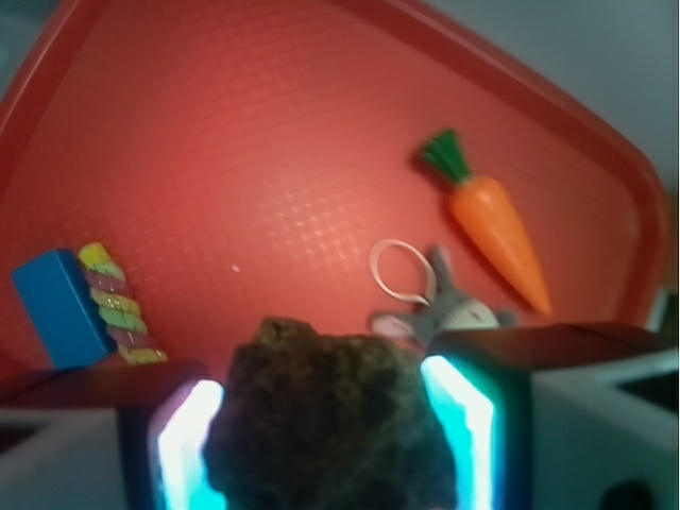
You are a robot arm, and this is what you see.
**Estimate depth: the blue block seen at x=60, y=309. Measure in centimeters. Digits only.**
16.5

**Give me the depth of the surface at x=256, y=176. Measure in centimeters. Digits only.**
19.1

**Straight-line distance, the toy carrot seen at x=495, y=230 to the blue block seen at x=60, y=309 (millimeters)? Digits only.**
230

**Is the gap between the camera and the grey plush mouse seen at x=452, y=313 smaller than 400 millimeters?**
Yes

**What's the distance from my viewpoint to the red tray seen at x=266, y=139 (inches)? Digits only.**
7.5

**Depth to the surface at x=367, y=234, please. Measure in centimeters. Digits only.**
19.9

